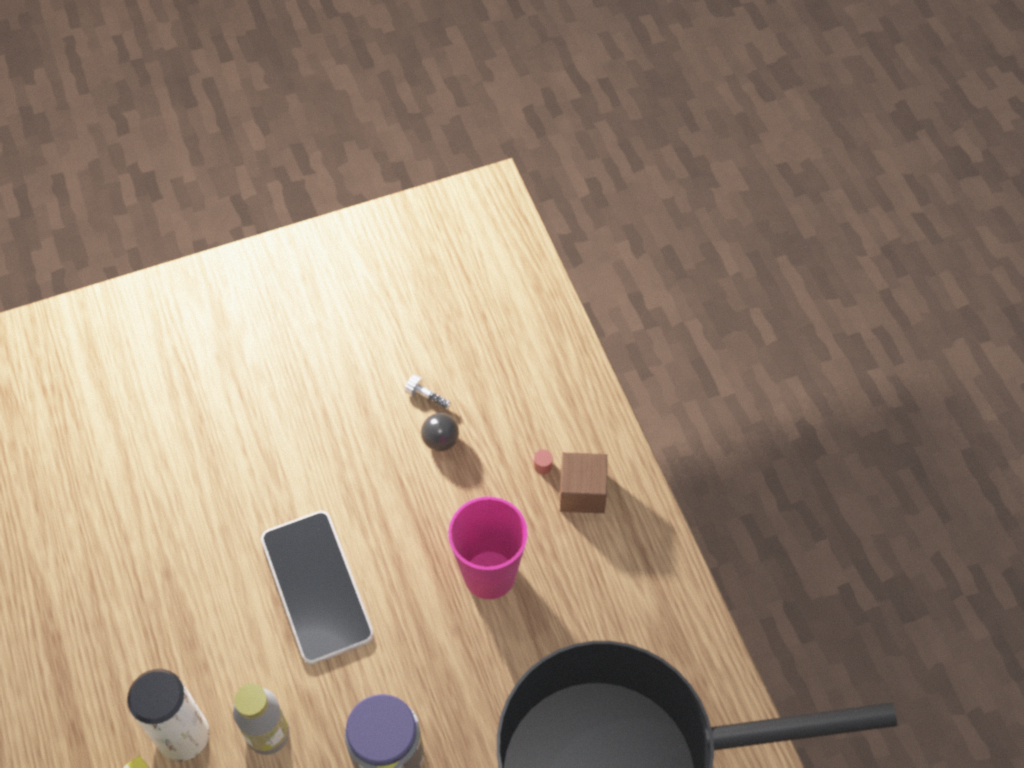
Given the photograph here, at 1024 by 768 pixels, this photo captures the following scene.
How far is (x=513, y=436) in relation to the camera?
1.630 m

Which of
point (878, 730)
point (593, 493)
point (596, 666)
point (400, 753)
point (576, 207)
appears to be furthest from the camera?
point (576, 207)

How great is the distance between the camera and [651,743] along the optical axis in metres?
1.456

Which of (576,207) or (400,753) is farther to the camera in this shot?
(576,207)

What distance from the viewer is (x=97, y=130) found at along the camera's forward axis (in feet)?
9.220

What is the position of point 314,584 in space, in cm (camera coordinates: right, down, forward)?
(-20.7, 21.0, 153.5)

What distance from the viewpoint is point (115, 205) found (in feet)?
8.932

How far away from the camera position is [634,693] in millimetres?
1481

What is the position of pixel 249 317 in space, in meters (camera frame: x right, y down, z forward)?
(-0.306, -0.078, 1.708)

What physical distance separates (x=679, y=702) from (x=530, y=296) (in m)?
0.530

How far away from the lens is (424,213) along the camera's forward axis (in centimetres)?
178.1

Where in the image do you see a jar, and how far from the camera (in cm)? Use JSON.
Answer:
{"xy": [384, 734], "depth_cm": 136.6}

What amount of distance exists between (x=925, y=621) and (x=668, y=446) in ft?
1.638

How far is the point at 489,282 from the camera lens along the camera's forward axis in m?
1.731

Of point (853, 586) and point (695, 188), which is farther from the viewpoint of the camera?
point (695, 188)

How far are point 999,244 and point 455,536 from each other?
5.188ft

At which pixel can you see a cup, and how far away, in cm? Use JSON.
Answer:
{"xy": [488, 545], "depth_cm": 154.6}

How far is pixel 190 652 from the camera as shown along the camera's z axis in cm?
150.8

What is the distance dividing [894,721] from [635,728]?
264mm
